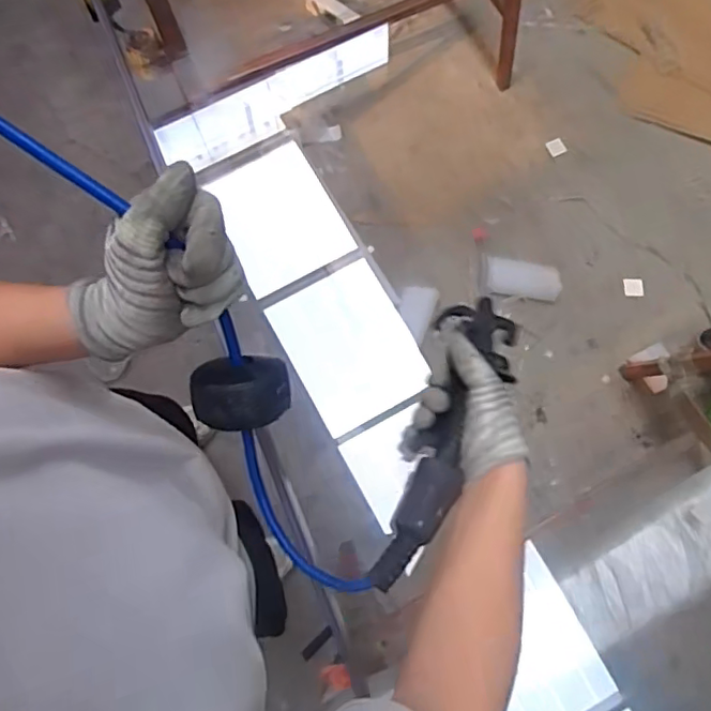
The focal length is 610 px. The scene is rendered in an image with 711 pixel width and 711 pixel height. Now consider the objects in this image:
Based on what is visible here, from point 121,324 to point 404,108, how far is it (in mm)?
1583

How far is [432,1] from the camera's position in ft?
5.23

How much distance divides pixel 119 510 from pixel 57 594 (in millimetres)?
77

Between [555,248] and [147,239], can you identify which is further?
[555,248]

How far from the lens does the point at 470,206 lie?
5.527ft

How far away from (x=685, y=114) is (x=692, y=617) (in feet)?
4.38

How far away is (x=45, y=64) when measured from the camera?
1683mm

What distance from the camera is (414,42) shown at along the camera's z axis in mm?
1837

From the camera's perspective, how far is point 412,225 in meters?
1.64

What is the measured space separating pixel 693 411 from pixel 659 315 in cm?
33.5

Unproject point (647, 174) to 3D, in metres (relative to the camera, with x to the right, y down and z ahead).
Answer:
(0.809, -0.503, 1.695)

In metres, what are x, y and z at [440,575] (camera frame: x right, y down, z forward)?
(0.062, 0.160, 0.445)

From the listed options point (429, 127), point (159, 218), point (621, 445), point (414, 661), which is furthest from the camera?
point (429, 127)

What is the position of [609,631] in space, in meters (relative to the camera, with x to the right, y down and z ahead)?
(0.224, 0.243, 0.539)

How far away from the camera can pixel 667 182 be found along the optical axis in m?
1.69

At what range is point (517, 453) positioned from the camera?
477 millimetres

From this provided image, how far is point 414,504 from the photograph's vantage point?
0.48 m

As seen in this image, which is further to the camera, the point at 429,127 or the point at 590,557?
the point at 429,127

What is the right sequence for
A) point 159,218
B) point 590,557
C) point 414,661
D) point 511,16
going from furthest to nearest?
1. point 511,16
2. point 590,557
3. point 414,661
4. point 159,218

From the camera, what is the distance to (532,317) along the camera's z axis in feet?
5.12

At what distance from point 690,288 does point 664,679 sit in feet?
3.09

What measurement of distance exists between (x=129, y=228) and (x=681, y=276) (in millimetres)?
1559

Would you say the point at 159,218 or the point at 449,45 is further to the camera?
the point at 449,45
